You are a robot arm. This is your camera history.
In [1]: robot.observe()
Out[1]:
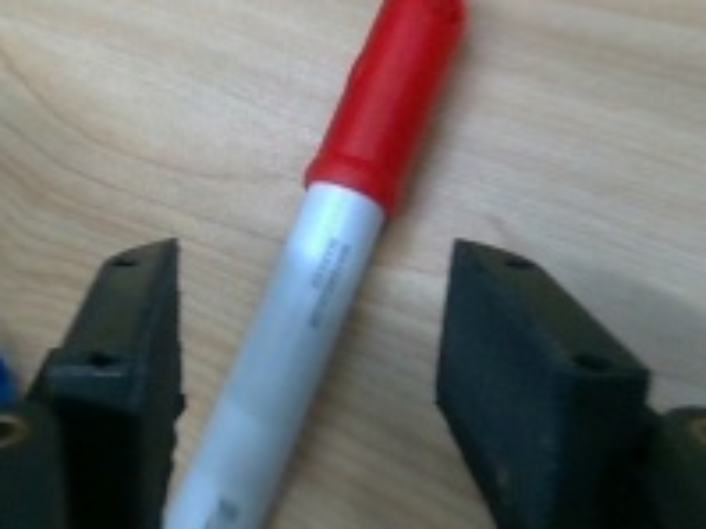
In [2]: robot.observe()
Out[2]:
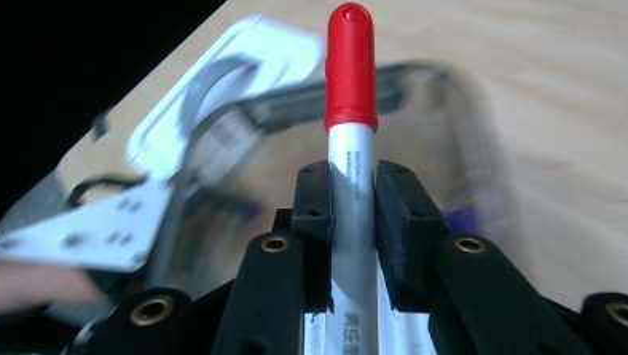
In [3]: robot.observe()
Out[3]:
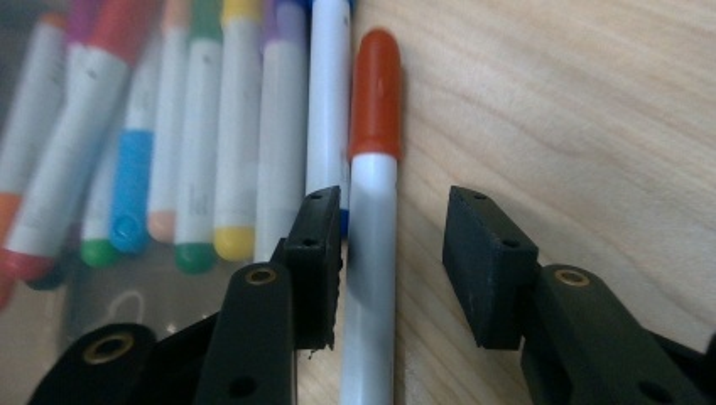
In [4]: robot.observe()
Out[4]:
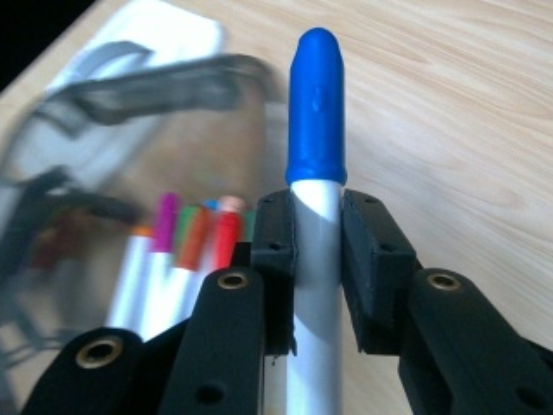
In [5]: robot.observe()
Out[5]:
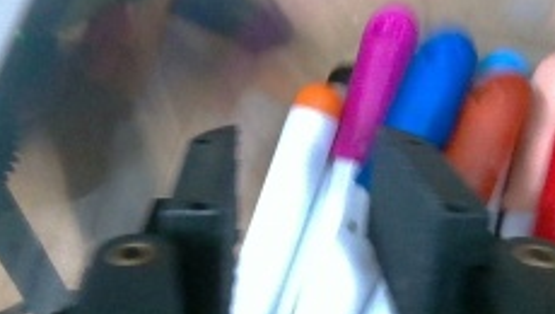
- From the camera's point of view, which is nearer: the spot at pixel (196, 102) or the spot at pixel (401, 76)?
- The spot at pixel (401, 76).
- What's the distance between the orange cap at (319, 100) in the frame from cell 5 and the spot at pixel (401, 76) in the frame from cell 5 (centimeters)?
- 2.4 cm.
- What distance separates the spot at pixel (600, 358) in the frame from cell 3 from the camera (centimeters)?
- 5.0 cm.
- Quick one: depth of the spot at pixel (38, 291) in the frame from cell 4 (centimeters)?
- 27.8 cm.
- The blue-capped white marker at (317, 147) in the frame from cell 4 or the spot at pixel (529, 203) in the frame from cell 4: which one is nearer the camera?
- The blue-capped white marker at (317, 147) in the frame from cell 4.
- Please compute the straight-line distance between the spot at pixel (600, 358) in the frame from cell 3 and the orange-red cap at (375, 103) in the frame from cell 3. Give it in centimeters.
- 9.0 cm.
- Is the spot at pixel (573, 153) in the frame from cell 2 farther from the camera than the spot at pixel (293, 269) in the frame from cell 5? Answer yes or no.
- Yes.
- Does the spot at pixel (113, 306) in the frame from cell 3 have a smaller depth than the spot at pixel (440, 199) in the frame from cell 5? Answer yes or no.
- No.
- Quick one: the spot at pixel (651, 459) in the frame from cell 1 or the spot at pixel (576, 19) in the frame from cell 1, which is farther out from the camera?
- The spot at pixel (576, 19) in the frame from cell 1.
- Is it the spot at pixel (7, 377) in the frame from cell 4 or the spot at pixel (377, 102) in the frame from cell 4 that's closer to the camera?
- The spot at pixel (7, 377) in the frame from cell 4.
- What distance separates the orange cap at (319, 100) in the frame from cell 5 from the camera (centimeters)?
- 15.2 cm.
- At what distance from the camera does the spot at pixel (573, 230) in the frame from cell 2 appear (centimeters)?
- 23.0 cm.
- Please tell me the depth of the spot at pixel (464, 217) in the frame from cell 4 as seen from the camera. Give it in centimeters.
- 23.6 cm.
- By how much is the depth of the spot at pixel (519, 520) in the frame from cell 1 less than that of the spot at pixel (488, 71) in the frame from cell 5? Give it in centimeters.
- 6.3 cm.
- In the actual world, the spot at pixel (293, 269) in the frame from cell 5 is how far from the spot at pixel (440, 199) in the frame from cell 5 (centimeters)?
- 7.5 cm.
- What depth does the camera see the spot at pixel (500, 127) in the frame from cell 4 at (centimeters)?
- 24.9 cm.
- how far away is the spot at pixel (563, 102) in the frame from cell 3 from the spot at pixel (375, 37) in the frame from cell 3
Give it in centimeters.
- 6.3 cm.
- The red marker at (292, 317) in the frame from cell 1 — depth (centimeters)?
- 12.8 cm.
